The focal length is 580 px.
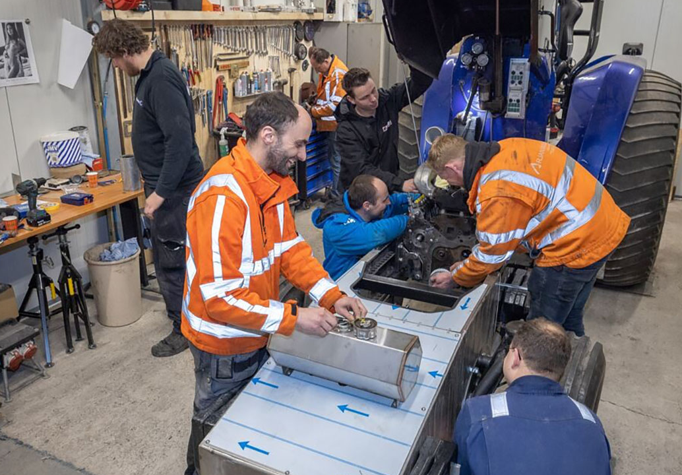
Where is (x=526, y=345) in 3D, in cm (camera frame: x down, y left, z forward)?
(29, -50, 155)

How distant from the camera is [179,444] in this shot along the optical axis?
2.47 m

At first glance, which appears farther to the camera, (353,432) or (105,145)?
(105,145)

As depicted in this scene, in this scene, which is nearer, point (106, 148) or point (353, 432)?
point (353, 432)

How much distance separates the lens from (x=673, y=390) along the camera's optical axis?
9.18 feet

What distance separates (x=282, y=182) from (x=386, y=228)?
0.77 m

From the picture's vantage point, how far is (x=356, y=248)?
238 centimetres

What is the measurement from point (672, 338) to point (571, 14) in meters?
1.87

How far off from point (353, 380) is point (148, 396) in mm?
1707

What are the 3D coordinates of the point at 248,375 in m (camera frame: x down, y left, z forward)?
(0.44, 0.30, 1.85)

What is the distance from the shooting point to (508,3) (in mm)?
2315

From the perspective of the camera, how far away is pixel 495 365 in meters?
1.90

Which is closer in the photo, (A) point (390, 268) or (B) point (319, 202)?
(A) point (390, 268)

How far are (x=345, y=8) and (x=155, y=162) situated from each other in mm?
3577

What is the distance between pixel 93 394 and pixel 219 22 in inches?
118

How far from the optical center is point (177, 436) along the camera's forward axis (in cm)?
252

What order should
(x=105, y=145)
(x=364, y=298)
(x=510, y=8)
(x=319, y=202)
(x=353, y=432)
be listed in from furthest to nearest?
1. (x=319, y=202)
2. (x=105, y=145)
3. (x=510, y=8)
4. (x=364, y=298)
5. (x=353, y=432)

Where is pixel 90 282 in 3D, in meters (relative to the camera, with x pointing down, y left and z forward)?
(0.30, 1.68, 3.87)

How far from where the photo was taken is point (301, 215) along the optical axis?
5254mm

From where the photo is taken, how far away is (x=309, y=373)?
1.52 m

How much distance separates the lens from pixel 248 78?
4.92 meters

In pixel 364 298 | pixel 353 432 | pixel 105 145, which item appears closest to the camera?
pixel 353 432

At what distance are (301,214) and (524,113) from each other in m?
2.89
